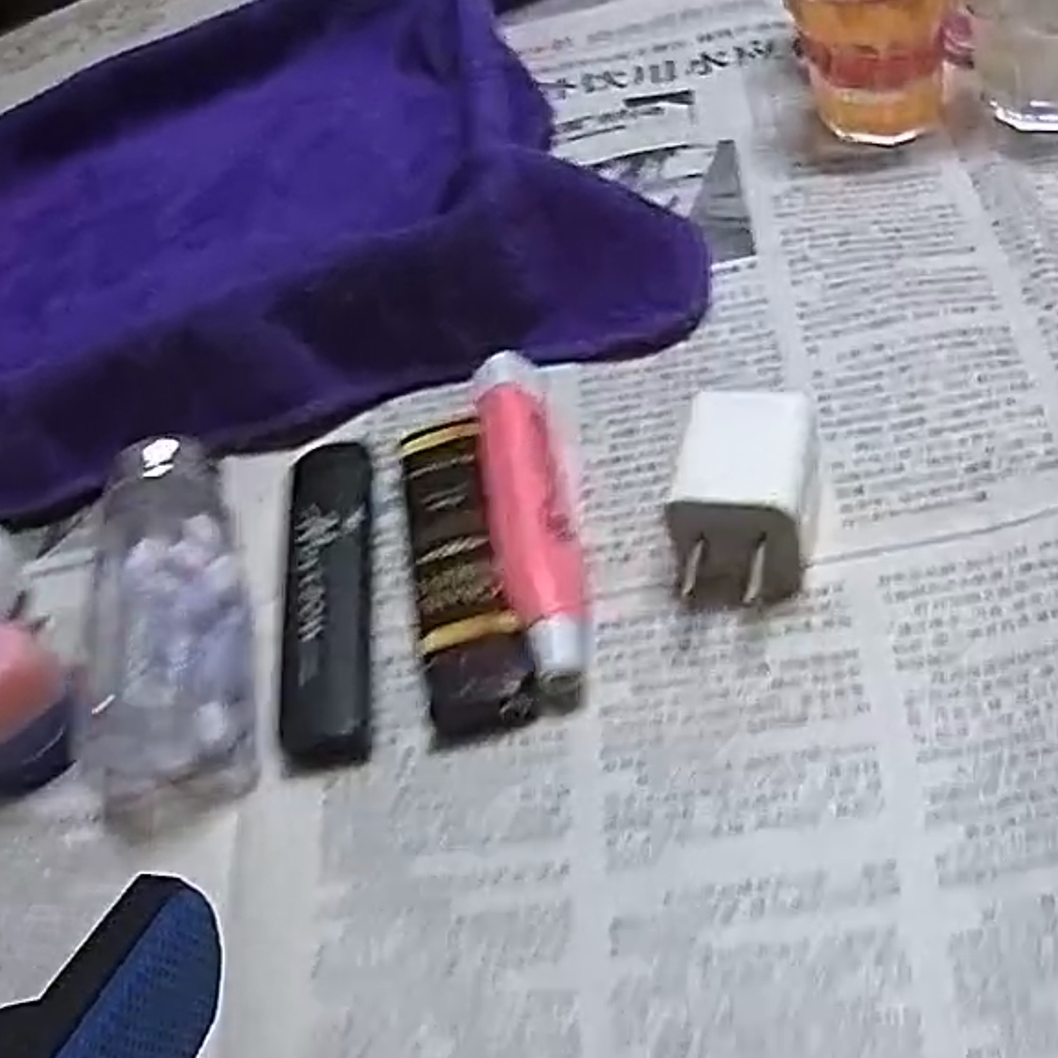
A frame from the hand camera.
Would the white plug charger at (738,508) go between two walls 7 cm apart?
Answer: Yep.
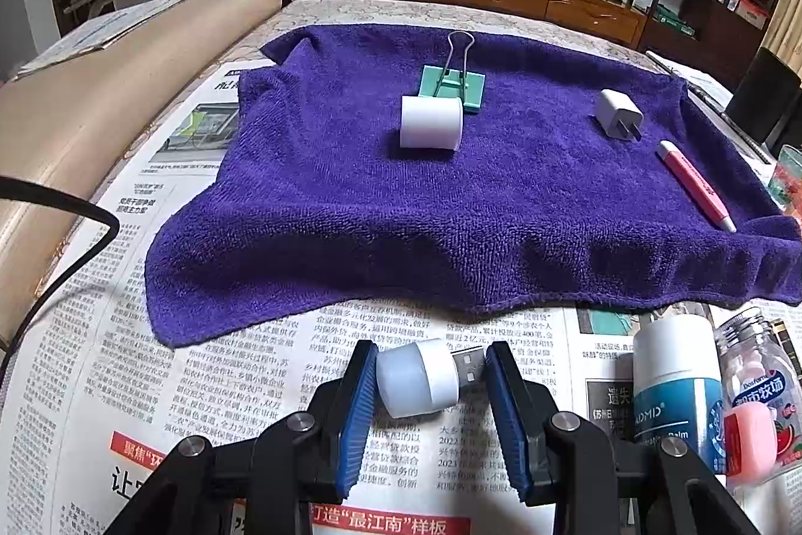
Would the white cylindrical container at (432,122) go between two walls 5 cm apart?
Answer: Yep.
